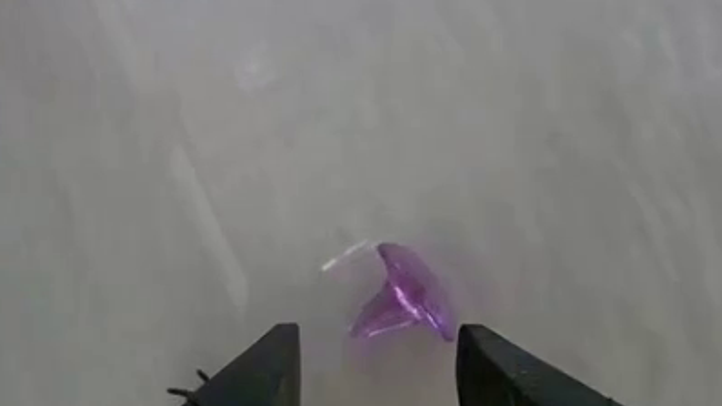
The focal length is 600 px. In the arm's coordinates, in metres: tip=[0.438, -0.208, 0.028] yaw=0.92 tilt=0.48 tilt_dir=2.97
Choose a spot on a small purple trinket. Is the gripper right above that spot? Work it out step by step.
Small purple trinket: pixel (410, 301)
Spot straight below the gripper: (408, 351)
Error right in the picture ≈ 0.000 m
Error up in the picture ≈ 0.011 m
Picture right, in the arm's axes = (cos(yaw), sin(yaw)) = (cos(0.92), sin(0.92)) = (0.606, 0.796)
Picture up, in the arm's axes = (-sin(yaw), cos(yaw)) = (-0.796, 0.606)
Move = error right × picture right + error up × picture up = 0.000 × (0.606, 0.796) + 0.011 × (-0.796, 0.606) = (-0.009, 0.007) m
Goal = tip + move = (0.438, -0.208) + (-0.009, 0.007) = (0.429, -0.201) m
Distance to move = √((-0.009)² + 0.007²) = 0.011 m
Lined up (within 0.02 m)? 0.011 < 0.02, so yes
